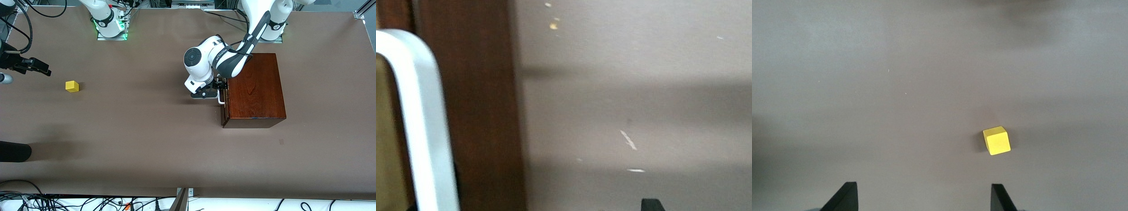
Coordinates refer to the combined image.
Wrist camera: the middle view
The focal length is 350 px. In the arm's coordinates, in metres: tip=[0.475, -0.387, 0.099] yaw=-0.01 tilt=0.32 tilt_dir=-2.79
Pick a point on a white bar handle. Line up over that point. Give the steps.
White bar handle: at (418, 152)
Spot straight below the gripper: (590, 128)
Error right in the image: about -0.024 m
Error up in the image: about 0.045 m (as if seen from straight overhead; perspective puts the point's pixel below the landing spot)
Image right, in the arm's axes = (cos(yaw), sin(yaw)) = (cos(-0.01), sin(-0.01)) = (1.000, -0.010)
Image up, in the arm's axes = (-sin(yaw), cos(yaw)) = (0.010, 1.000)
Move = error right * image right + error up * image up = -0.024 * (1.000, -0.010) + 0.045 * (0.010, 1.000) = (-0.024, 0.045) m
Target = tip + move = (0.475, -0.387) + (-0.024, 0.045) = (0.451, -0.342) m
Distance to move = sqrt((-0.024)^2 + 0.045^2) = 0.051 m
Lined up already (within 0.02 m)? 0.051 >= 0.02, so no
